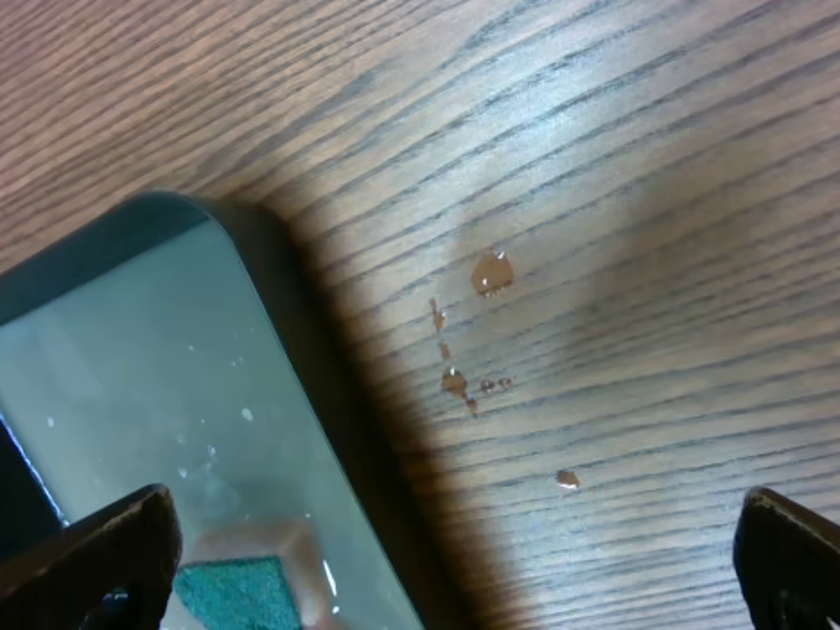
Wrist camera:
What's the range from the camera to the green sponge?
21.9 cm.
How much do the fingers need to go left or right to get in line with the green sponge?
Just about 8.4 cm to the left.
